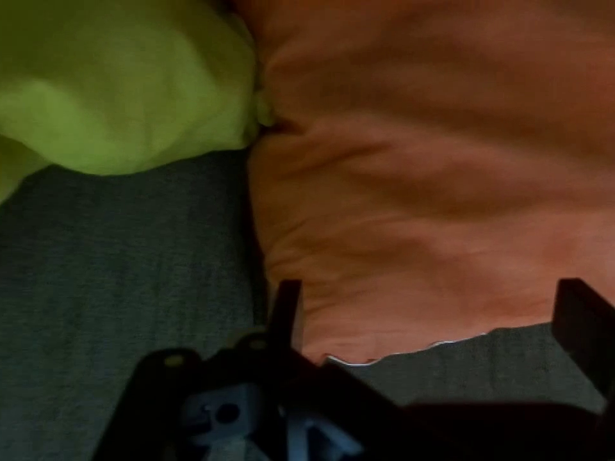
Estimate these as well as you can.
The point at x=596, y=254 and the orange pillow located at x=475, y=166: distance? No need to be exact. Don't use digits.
Nine centimetres.

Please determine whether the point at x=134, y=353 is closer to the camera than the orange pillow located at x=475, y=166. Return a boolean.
False

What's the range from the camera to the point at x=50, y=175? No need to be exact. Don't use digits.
Thirty-two centimetres.

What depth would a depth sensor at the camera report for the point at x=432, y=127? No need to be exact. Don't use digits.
Twenty-four centimetres.

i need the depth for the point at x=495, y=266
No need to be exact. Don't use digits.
Twenty-six centimetres.

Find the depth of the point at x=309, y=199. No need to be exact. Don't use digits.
Twenty-eight centimetres.

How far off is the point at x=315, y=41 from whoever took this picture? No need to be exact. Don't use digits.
Twenty-six centimetres.

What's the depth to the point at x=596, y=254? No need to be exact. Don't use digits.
Twenty-six centimetres.

